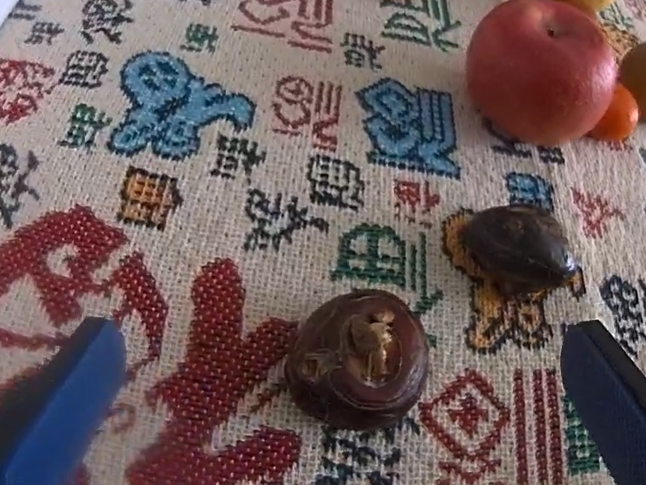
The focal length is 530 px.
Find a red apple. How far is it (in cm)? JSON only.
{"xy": [541, 62], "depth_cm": 19.4}
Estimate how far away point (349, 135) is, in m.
0.217
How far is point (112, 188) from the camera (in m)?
0.181
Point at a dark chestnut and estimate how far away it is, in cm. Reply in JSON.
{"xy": [359, 353], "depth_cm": 14.1}
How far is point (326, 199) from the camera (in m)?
0.196
